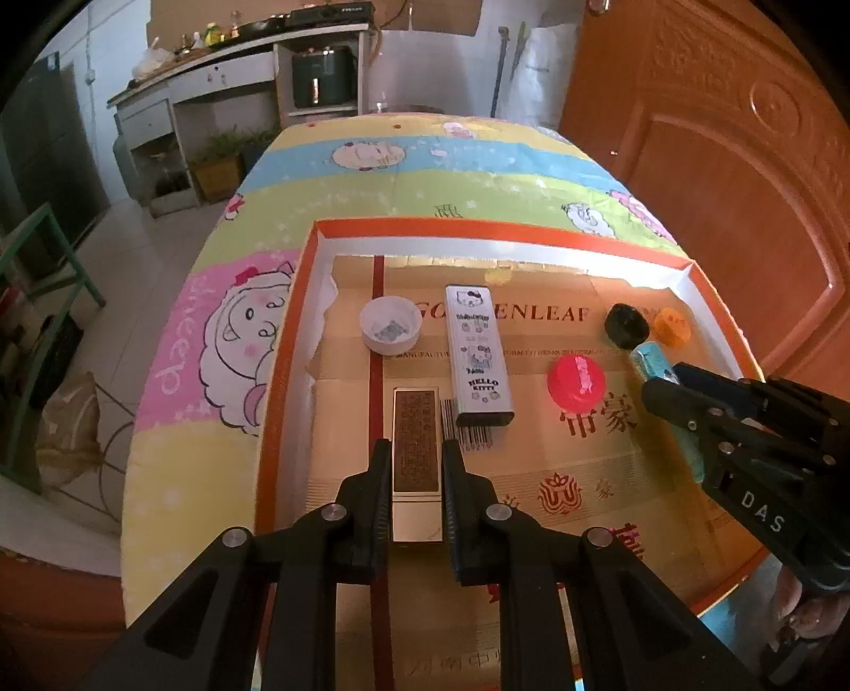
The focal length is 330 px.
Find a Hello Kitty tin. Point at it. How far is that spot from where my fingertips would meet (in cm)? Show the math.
Where the fingertips would meet: pixel (419, 449), depth ≈ 13.1 cm
Hello Kitty tin: pixel (478, 356), depth ≈ 15.1 cm
Ahead = object depth - fingertip depth = 15.1 - 13.1 = 2.0 cm
Right of the fingertips ≈ 2.8 cm
Down from the fingertips ≈ -3.8 cm
Total distance = sqrt(ahead^2 + right^2 + down^2) = sqrt(2.0^2 + 2.8^2 + (-3.8)^2) = 5.1 cm
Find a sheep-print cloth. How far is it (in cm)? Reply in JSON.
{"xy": [372, 181], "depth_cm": 27.6}
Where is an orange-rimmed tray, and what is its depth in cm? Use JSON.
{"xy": [478, 230], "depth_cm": 18.7}
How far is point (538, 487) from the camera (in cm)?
12.8
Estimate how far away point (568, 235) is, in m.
0.189
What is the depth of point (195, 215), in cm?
118.0
